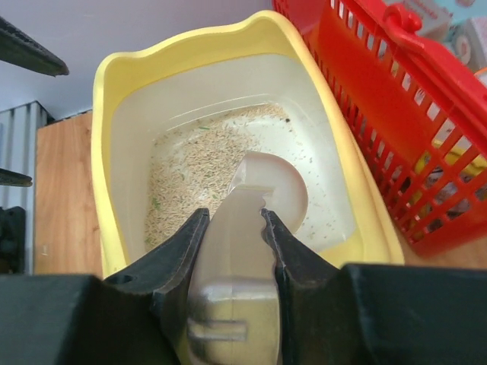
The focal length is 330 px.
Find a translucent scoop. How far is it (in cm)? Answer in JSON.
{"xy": [265, 172], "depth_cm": 18.2}
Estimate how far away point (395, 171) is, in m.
0.324
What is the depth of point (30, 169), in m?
0.508
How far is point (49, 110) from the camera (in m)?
0.601
